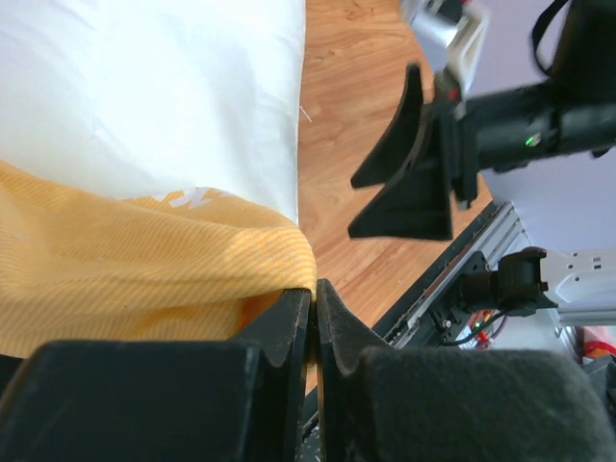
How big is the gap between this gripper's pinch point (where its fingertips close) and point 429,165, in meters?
0.142

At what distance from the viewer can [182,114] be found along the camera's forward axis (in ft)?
1.071

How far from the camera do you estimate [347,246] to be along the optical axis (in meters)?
0.512

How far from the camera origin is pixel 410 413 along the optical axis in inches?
1.22

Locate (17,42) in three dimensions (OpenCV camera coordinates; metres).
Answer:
(-0.198, -0.128, 0.249)

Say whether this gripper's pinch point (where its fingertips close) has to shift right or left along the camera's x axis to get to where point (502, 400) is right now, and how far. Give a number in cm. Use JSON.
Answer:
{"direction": "right", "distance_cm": 1.7}

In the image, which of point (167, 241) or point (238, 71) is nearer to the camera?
point (167, 241)

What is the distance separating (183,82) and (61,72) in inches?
3.82

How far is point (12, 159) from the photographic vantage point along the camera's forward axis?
237 mm

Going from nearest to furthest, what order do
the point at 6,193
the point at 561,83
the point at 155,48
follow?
1. the point at 6,193
2. the point at 561,83
3. the point at 155,48

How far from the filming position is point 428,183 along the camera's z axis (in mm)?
260

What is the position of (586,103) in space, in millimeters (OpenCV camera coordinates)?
(179, -86, 244)

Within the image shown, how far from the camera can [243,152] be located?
35.7 centimetres

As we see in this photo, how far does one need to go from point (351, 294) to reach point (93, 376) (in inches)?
18.71

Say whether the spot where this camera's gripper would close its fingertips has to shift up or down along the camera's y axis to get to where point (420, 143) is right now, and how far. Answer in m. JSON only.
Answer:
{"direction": "up", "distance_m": 0.077}

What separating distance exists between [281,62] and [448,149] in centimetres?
23.3

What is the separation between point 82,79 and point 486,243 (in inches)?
27.62

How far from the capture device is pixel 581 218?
2.509 feet

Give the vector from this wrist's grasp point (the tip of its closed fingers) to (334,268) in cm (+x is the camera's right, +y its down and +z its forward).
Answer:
(2.7, 2.5, 34.0)

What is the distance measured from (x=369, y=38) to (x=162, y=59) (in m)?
0.440

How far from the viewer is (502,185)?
0.835 m

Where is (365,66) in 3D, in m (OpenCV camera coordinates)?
(0.085, -0.279, 0.623)

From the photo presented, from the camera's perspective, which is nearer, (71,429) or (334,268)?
(71,429)

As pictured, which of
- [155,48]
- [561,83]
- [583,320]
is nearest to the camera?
[561,83]

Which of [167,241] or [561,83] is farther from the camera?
[561,83]

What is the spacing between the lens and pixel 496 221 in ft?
2.559

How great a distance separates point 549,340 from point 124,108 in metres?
0.900
